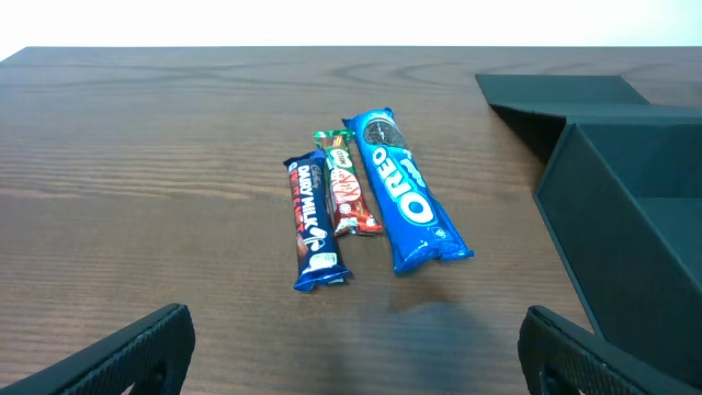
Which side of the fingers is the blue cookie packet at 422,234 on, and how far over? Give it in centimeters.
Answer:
From here, 5.0 cm right.
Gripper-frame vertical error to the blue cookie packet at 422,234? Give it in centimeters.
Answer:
Move 6.2 cm down.
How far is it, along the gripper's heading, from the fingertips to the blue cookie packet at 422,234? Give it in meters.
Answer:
Looks like 0.146 m.
